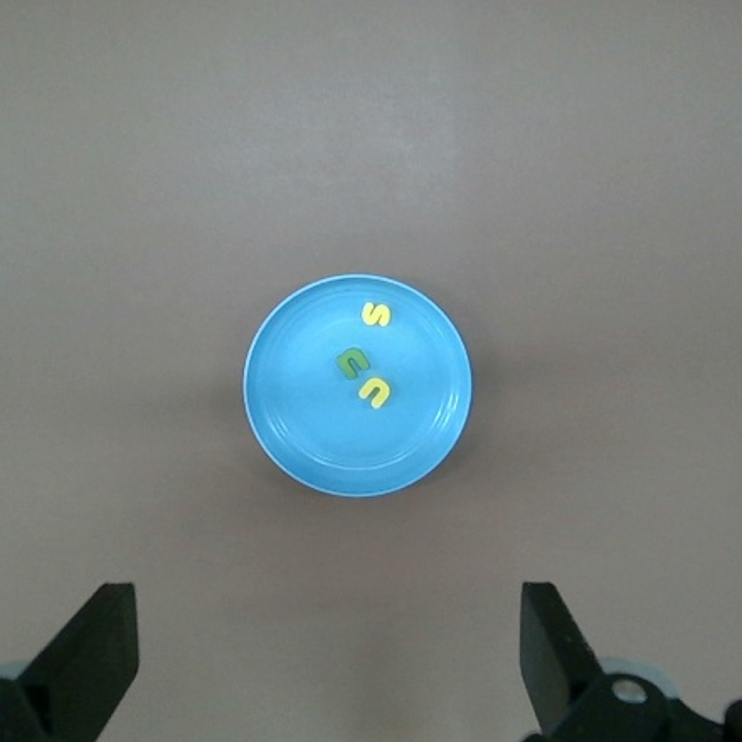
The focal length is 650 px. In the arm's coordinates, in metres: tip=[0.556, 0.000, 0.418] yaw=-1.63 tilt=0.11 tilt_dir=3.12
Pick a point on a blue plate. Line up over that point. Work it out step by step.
Blue plate: pixel (357, 376)
Where the gripper would land: (358, 328)
Offset right in the picture ~ -0.002 m
Offset up in the picture ~ -0.042 m
Picture right, in the arm's axes = (cos(yaw), sin(yaw)) = (cos(-1.63), sin(-1.63)) = (-0.059, -0.998)
Picture up, in the arm's axes = (-sin(yaw), cos(yaw)) = (0.998, -0.059)
Move = offset right * picture right + offset up * picture up = -0.002 * (-0.059, -0.998) + (-0.042) * (0.998, -0.059) = (-0.042, 0.004) m
Target = tip + move = (0.556, 0.000) + (-0.042, 0.004) = (0.514, 0.004) m
Length of the move = sqrt((-0.042)**2 + 0.004**2) = 0.042 m
Already lined up (within 0.02 m)? 0.042 >= 0.02, so no
